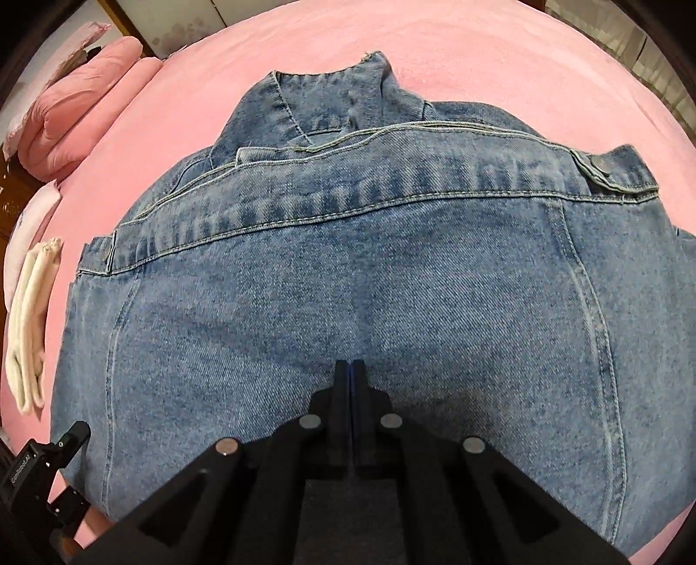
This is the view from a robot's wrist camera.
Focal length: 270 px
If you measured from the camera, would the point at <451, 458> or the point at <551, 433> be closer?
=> The point at <451, 458>.
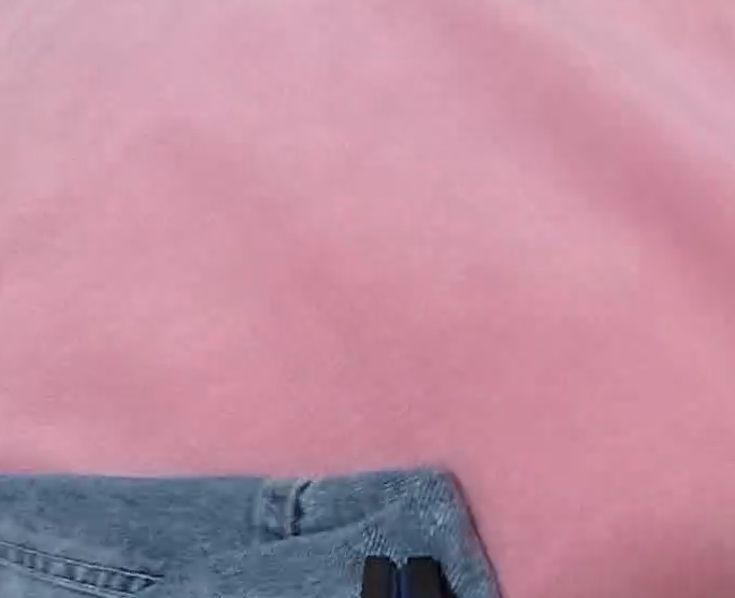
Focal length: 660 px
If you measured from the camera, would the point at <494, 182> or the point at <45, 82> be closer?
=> The point at <494, 182>.
